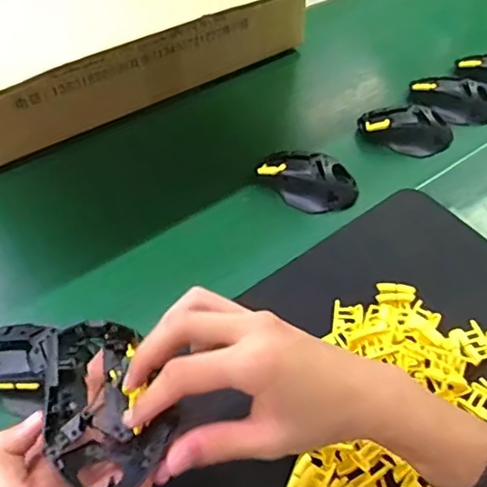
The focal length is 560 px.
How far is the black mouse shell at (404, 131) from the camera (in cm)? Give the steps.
Endpoints: (356, 120), (453, 139)
Actual size ≈ 12.2 cm
Size in the image = √((453 - 356)² + (139 - 120)²) = 99 px
Depth = focal length × actual size / size in the image = 560 × 12.2 / 99 = 69.0 cm
